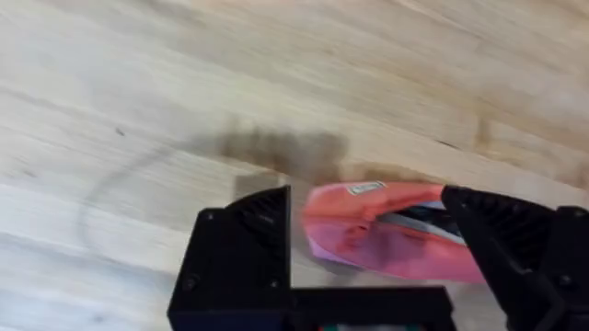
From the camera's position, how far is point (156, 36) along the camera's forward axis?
35.4 cm

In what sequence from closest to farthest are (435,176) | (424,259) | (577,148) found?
(424,259) → (435,176) → (577,148)

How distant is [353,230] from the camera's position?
289 millimetres

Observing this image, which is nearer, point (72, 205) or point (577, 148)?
point (72, 205)

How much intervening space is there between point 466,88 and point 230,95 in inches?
11.00

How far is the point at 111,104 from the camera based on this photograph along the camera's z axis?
1.142 ft

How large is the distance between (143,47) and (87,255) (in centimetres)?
22.4

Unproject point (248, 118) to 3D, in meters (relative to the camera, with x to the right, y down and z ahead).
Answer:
(-0.047, -0.056, 0.368)

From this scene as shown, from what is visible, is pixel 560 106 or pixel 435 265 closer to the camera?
pixel 435 265

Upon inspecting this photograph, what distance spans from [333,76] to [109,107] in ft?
0.794

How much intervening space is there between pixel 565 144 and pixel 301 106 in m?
0.338

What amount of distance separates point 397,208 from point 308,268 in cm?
13.2

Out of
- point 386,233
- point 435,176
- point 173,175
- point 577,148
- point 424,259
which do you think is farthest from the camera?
point 577,148

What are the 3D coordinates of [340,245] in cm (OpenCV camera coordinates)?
(4.6, 7.2, 31.6)

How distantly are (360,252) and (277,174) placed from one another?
12.1 centimetres

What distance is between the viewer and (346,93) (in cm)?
38.3

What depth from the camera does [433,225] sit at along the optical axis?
317mm

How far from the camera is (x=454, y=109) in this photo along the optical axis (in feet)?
1.315

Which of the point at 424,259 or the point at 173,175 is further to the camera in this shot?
the point at 173,175

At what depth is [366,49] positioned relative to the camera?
38.6 cm

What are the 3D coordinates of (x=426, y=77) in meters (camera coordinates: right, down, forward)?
(0.159, -0.108, 0.396)

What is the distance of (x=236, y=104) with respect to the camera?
36.6cm

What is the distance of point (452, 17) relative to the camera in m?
0.401
